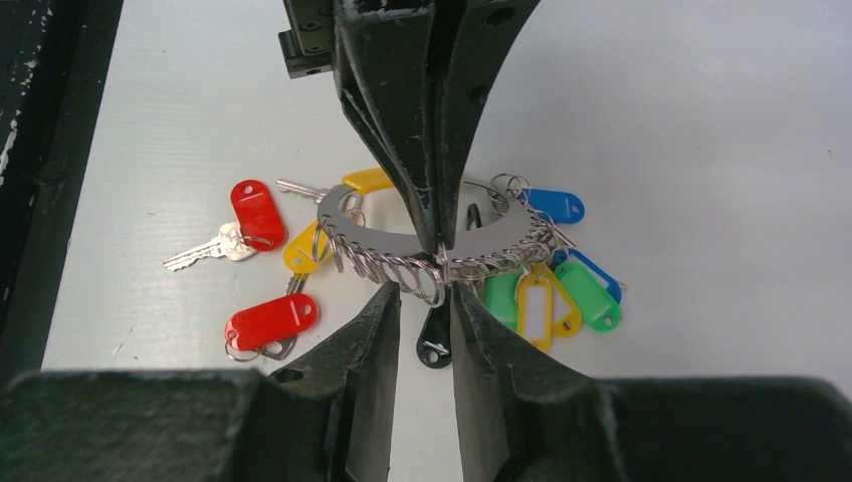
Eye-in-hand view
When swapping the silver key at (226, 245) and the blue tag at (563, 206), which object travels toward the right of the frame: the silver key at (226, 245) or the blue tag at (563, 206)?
the silver key
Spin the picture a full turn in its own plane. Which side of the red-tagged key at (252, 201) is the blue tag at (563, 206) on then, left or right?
right
